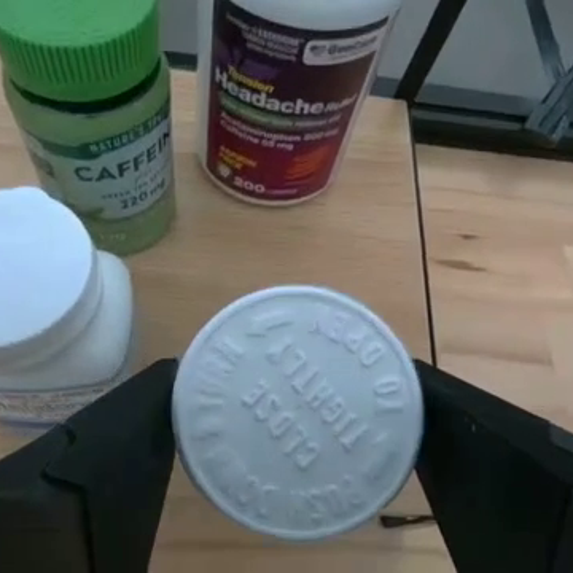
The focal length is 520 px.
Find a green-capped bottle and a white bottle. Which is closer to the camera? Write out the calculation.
Green-capped bottle: pixel (85, 110), depth ≈ 14.0 cm
White bottle: pixel (296, 422), depth ≈ 9.0 cm
Comparison: 9.0 < 14.0
Closer: white bottle
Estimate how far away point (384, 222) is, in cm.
22.0
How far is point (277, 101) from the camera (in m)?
0.170
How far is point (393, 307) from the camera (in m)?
0.201
